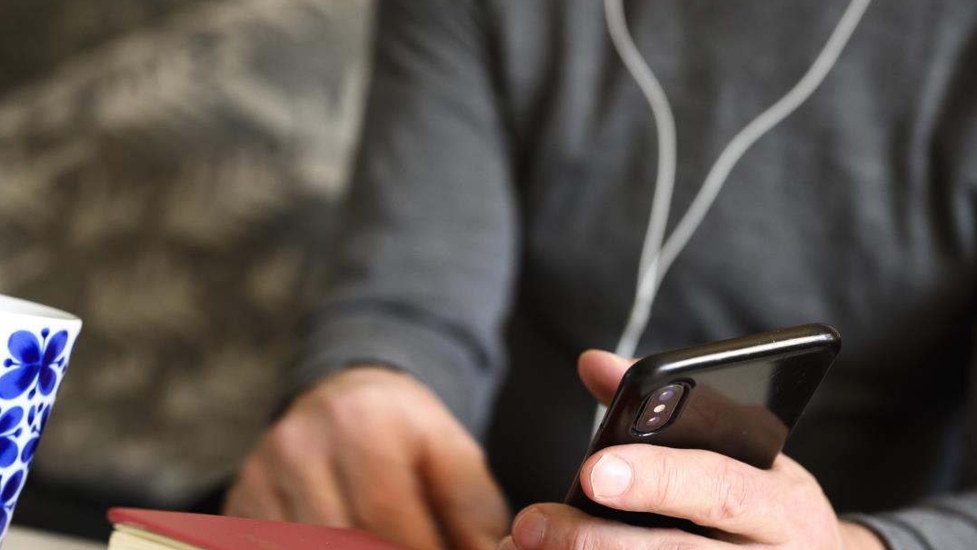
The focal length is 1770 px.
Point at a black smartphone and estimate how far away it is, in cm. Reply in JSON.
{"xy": [714, 401], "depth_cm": 56.1}
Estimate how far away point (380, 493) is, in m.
0.813
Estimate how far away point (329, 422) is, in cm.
85.5
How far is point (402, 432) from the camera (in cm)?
84.0
